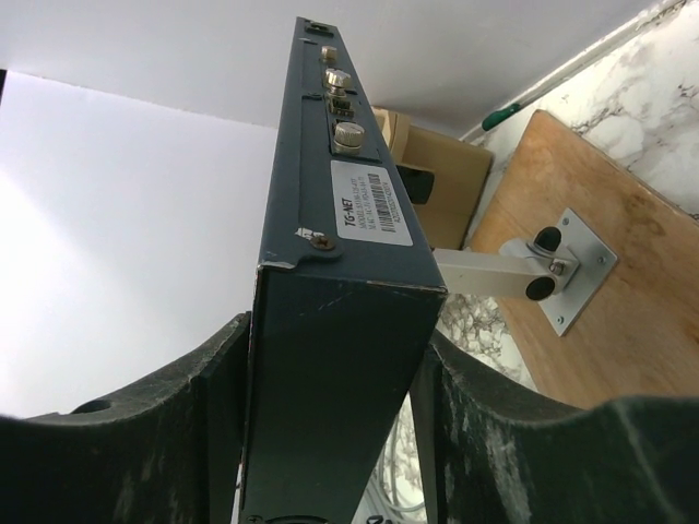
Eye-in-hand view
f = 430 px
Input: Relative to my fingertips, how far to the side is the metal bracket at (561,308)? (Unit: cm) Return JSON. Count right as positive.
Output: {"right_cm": 22.1}
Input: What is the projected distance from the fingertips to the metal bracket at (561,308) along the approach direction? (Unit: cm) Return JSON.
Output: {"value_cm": 16.6}
